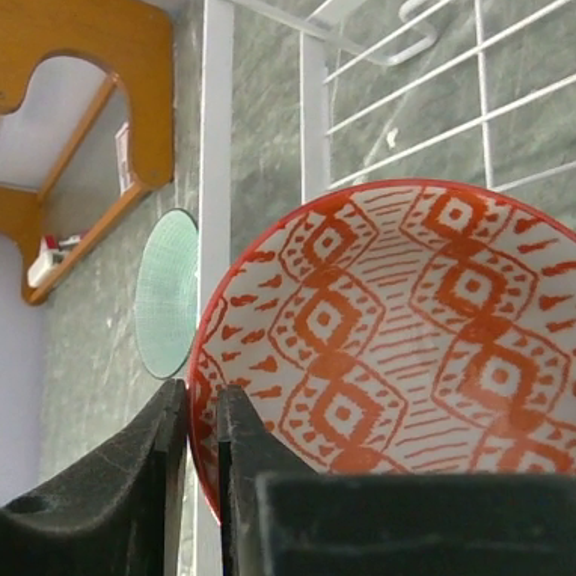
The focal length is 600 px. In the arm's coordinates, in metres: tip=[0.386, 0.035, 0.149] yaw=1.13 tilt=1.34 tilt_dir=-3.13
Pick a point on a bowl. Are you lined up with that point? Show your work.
Bowl: at (413, 324)
Where the gripper would land if it went straight down: (294, 390)
Offset right in the picture: about 0.017 m
Offset up in the picture: about 0.018 m
Picture right, in the arm's axes = (cos(yaw), sin(yaw)) = (cos(1.13), sin(1.13)) = (0.427, 0.904)
Picture up, in the arm's axes = (-sin(yaw), cos(yaw)) = (-0.904, 0.427)
Move = offset right * picture right + offset up * picture up = 0.017 * (0.427, 0.904) + 0.018 * (-0.904, 0.427) = (-0.009, 0.023) m
New position = tip + move = (0.386, 0.035) + (-0.009, 0.023) = (0.377, 0.058) m
Length of the move = sqrt((-0.009)^2 + 0.023^2) = 0.025 m
Lined up (within 0.02 m)? 0.025 >= 0.02, so no
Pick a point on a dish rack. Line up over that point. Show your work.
Dish rack: at (318, 29)
Where the gripper would land if it went straight down: (294, 390)
Offset right in the picture: about -0.065 m, ignoring height (the point only appears right of the landing spot because of the viewpoint)
Offset up in the picture: about 0.176 m
Picture right, in the arm's axes = (cos(yaw), sin(yaw)) = (cos(1.13), sin(1.13)) = (0.427, 0.904)
Picture up, in the arm's axes = (-sin(yaw), cos(yaw)) = (-0.904, 0.427)
Move = offset right * picture right + offset up * picture up = -0.065 * (0.427, 0.904) + 0.176 * (-0.904, 0.427) = (-0.187, 0.016) m
New position = tip + move = (0.386, 0.035) + (-0.187, 0.016) = (0.199, 0.051) m
Length of the move = sqrt((-0.187)^2 + 0.016^2) = 0.188 m
Already lined up (within 0.02 m)? 0.188 >= 0.02, so no
